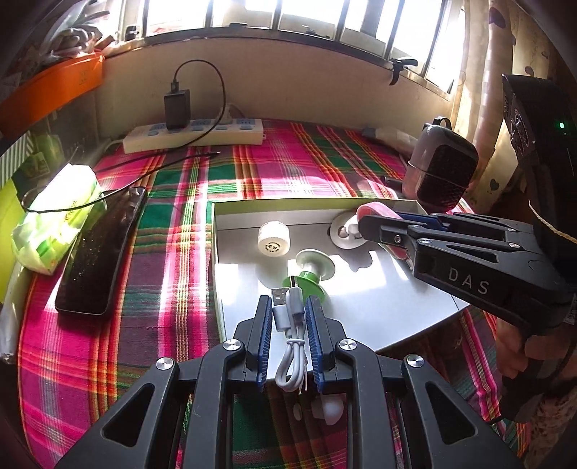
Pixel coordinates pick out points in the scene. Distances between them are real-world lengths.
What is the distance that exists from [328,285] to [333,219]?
0.080 m

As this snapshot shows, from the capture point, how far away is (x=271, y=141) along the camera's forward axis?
0.368 metres

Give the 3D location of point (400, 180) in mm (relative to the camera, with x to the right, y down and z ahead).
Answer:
(195, -111, 339)

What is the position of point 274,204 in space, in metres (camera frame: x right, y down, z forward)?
(-0.013, -0.038, 0.202)

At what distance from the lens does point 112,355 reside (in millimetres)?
114

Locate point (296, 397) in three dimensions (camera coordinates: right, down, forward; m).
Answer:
(0.005, 0.104, 0.126)

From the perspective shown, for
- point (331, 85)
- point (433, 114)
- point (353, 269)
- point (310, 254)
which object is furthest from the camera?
point (433, 114)

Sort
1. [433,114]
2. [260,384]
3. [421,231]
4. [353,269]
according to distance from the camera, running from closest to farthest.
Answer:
[260,384] < [421,231] < [353,269] < [433,114]

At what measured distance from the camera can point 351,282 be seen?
0.195 meters

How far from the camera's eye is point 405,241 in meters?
0.119

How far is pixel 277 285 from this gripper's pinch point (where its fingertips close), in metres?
0.051

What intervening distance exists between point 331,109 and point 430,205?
0.331m

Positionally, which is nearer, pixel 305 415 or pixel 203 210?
pixel 305 415

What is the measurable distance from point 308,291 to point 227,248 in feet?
0.282

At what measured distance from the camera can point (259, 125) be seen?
0.350 meters

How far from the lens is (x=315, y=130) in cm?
44.8

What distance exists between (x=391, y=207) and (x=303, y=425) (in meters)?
0.239

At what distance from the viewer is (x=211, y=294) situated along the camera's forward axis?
0.167m

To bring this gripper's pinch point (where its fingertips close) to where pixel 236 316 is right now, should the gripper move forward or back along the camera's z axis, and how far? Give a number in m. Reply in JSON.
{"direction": "forward", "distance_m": 0.025}

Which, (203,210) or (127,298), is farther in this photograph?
(203,210)

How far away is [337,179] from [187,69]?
0.379 m

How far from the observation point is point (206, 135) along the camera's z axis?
1.034 ft

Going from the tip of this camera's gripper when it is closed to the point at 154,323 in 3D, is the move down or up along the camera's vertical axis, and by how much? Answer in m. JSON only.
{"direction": "down", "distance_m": 0.025}

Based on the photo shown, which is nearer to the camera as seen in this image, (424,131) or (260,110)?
(424,131)

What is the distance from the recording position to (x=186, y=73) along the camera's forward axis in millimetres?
316

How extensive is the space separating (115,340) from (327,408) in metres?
0.160

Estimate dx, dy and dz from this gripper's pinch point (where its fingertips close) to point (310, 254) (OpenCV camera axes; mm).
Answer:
(17, -28, 40)
